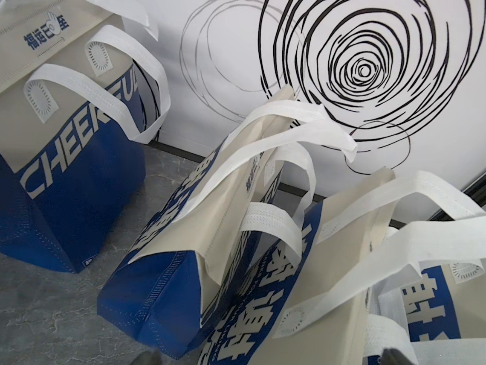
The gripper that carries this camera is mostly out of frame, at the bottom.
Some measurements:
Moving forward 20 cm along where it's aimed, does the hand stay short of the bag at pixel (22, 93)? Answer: no
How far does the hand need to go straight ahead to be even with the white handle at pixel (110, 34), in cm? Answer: approximately 26.4 cm
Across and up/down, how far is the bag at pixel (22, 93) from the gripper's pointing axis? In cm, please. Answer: 19.4 cm left / 5.8 cm up
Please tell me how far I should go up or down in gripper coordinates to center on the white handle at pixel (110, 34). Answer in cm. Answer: 9.8 cm up
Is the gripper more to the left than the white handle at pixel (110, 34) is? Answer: no
